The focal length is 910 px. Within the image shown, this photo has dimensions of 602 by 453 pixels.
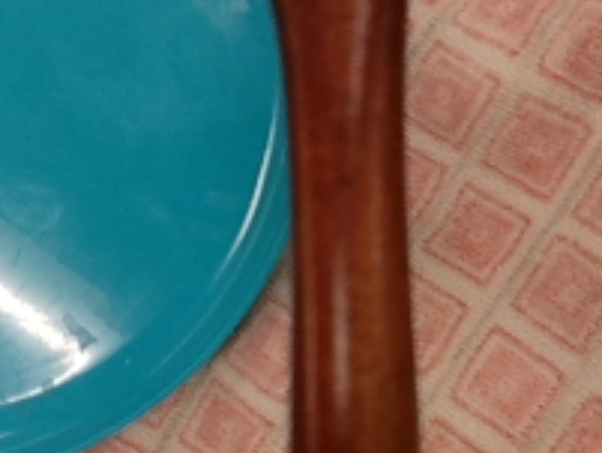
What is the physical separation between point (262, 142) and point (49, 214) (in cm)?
4.8

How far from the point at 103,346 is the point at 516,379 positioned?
8.6 cm

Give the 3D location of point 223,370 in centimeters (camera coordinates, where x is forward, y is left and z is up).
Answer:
(19.7, 1.7, -3.1)

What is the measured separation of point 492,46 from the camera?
19.1cm

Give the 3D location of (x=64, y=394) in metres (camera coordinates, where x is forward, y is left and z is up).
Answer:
(0.193, 0.050, -0.036)

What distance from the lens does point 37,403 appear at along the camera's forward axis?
0.194 meters

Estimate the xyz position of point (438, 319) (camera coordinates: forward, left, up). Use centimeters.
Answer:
(19.0, -2.9, -1.9)

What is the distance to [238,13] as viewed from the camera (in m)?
0.192

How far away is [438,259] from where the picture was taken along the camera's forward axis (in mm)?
192

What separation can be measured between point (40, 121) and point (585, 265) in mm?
117

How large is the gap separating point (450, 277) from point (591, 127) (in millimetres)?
41

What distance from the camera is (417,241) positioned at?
19.3 centimetres

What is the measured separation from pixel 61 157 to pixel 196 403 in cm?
6.0

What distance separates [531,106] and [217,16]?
67 millimetres

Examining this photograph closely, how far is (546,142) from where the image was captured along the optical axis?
191 millimetres

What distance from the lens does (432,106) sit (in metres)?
0.195

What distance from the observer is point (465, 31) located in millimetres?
193

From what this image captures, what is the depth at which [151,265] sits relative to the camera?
0.630 feet
